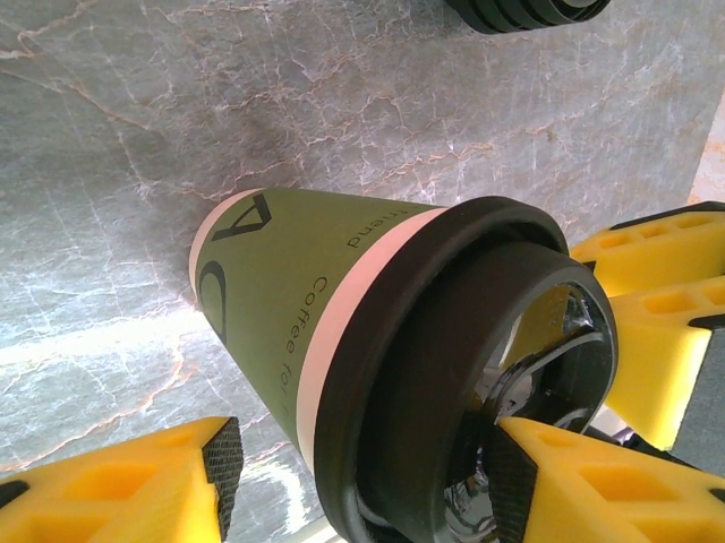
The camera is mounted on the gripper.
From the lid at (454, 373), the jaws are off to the left as seen in the photo.
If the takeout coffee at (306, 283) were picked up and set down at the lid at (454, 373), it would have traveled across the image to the right.
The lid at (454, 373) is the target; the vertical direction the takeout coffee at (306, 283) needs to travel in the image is down.
